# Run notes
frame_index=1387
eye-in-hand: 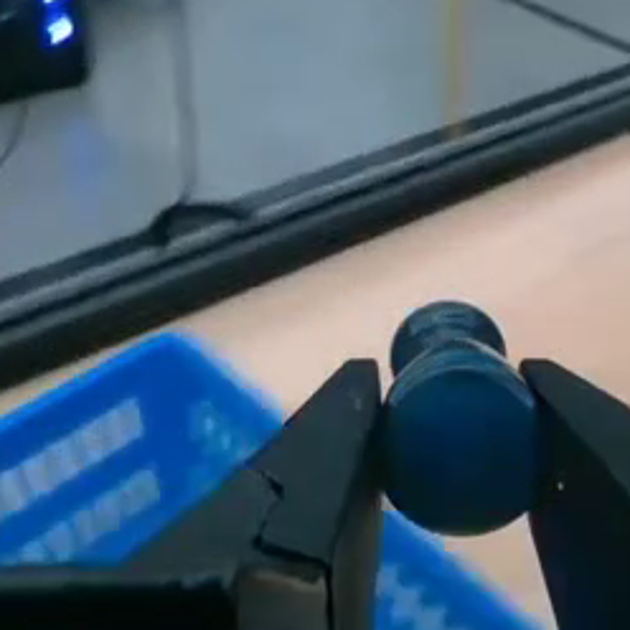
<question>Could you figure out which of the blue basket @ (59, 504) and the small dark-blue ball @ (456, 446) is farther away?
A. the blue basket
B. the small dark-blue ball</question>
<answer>A</answer>
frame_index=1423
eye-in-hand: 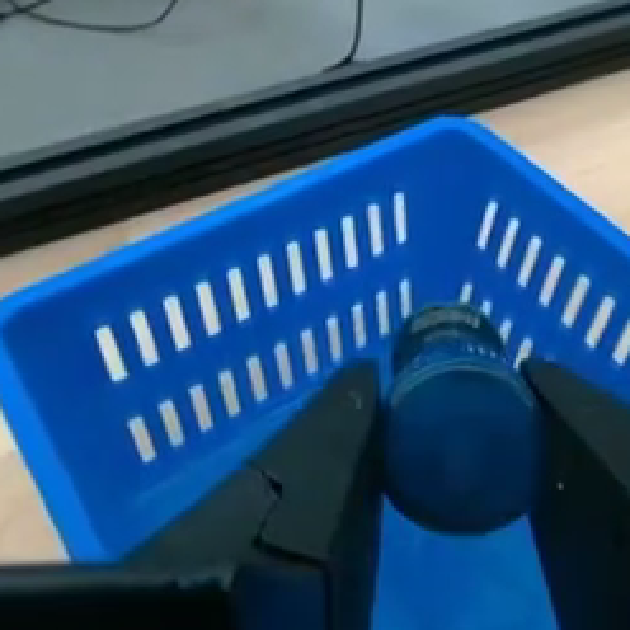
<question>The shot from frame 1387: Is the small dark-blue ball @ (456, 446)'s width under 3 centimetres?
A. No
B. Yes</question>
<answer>B</answer>
